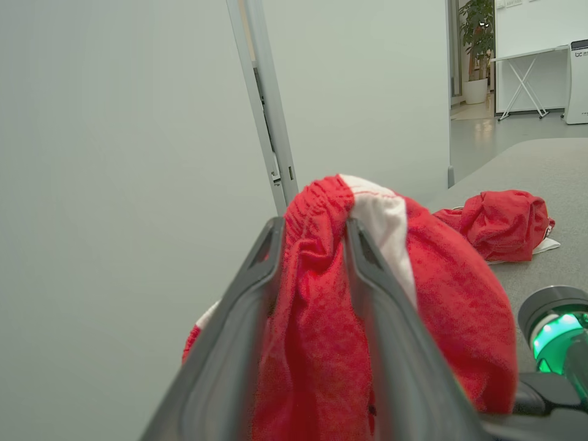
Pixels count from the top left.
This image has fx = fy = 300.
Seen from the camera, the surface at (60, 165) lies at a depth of 44.7 cm.
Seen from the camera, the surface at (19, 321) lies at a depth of 44.0 cm.
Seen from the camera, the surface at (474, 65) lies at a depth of 426.1 cm.
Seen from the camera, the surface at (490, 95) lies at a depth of 408.4 cm.
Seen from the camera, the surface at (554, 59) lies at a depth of 262.0 cm.
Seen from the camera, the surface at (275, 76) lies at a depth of 66.4 cm.
